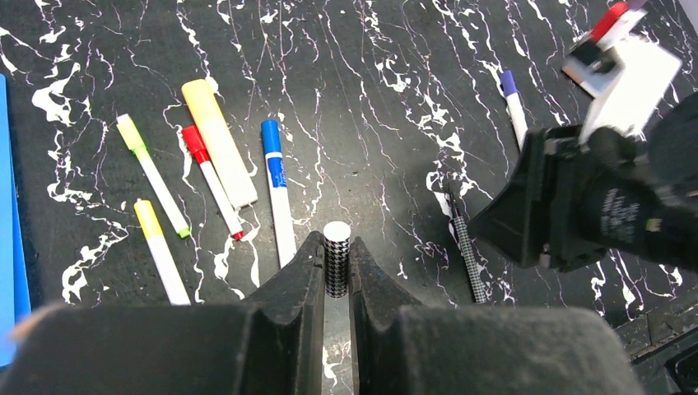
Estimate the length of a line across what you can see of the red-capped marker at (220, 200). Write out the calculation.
Physical size ≈ 10.6 cm
Opposite edges: (187, 127), (239, 240)
Size in pixels = √((239 − 187)² + (240 − 127)²) = 124 px
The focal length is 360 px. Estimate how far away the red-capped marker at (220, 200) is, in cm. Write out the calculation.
Depth = focal length × physical size / size in pixels = 360 × 10.6 / 124 = 30.8 cm
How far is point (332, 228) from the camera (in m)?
0.13
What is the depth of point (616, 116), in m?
0.22
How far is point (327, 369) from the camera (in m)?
0.29
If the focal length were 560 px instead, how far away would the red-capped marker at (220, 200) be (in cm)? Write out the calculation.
Depth = focal length × physical size / size in pixels = 560 × 10.6 / 124 = 47.9 cm
